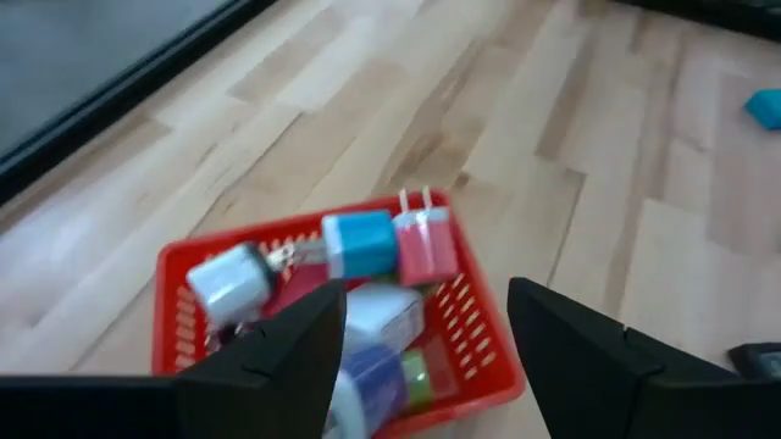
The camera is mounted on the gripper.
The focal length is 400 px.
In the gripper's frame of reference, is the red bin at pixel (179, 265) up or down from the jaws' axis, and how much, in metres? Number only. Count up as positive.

-0.029

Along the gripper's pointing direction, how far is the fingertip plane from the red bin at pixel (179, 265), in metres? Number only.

0.077

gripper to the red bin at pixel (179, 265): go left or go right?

left

